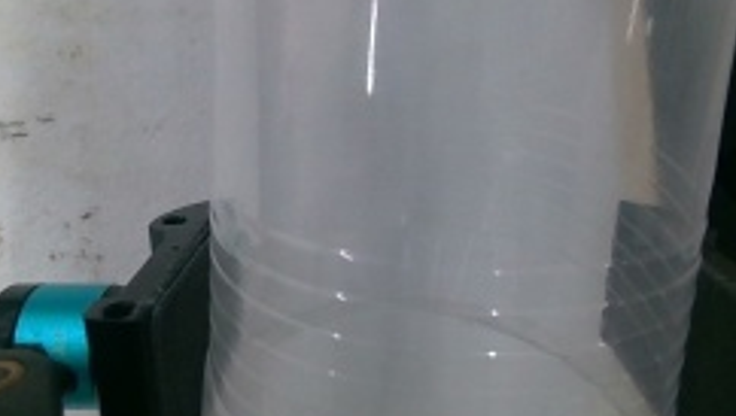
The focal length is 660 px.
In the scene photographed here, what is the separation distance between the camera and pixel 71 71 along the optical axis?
0.176m

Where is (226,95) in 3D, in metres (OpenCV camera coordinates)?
(-0.038, -0.030, 0.177)

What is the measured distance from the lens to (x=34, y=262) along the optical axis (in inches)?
6.78

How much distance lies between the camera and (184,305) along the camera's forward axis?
0.279 feet

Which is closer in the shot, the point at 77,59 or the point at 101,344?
the point at 101,344

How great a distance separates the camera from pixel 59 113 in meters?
0.175

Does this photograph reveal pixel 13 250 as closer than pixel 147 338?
No

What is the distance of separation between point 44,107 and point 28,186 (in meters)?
0.021

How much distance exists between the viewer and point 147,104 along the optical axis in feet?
0.578

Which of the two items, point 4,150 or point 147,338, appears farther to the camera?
point 4,150

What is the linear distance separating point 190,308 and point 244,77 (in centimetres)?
10.2

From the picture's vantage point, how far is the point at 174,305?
0.265 feet

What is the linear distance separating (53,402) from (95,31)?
140 mm

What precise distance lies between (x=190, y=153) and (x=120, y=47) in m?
0.034

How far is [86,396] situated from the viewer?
0.244 feet

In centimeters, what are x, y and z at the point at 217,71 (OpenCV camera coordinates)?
(-4.0, -3.6, 17.7)

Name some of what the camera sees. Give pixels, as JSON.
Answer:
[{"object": "clear plastic cup", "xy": [451, 253]}]

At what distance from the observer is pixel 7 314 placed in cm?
7.4
